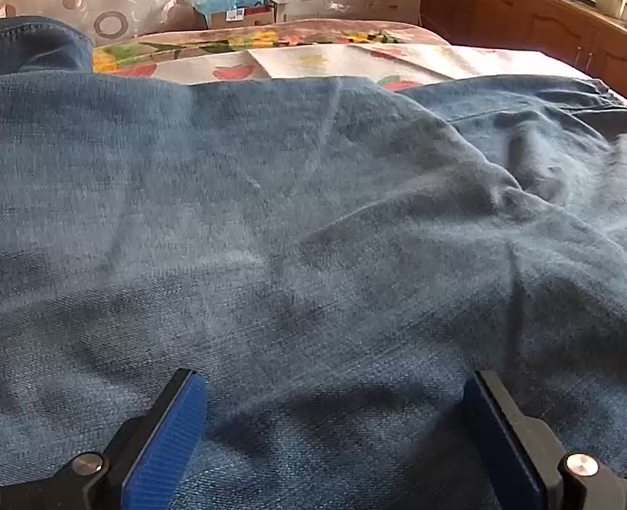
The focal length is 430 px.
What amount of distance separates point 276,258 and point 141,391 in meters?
0.065

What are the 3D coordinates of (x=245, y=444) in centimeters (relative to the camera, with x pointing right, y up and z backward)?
(-1.9, -5.0, -10.7)

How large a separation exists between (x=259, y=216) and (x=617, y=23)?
1.590m

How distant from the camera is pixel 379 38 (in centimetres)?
124.0

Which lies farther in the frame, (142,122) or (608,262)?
(142,122)

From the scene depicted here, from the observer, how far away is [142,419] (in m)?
0.088

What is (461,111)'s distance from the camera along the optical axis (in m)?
0.278

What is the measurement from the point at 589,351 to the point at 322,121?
0.511 ft

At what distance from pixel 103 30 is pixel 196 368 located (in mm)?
2018

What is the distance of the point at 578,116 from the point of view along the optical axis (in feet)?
0.981

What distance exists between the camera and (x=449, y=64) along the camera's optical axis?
14.39 inches

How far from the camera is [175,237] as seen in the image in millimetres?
151

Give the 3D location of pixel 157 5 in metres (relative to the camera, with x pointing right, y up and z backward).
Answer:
(-0.702, 1.110, -1.611)

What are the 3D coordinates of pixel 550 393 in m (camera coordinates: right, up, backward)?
(0.068, -0.040, -0.108)

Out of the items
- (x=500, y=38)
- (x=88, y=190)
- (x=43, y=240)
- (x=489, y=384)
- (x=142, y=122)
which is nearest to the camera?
(x=489, y=384)

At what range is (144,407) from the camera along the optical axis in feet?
0.349

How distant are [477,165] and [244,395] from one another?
0.139 m

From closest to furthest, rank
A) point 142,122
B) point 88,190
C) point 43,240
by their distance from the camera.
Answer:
point 43,240 < point 88,190 < point 142,122

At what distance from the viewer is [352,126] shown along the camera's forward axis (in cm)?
20.6

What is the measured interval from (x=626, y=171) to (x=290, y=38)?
45.27 inches

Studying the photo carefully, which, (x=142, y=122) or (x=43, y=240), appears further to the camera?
(x=142, y=122)

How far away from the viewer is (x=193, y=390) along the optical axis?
0.103m

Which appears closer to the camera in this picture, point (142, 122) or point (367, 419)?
point (367, 419)
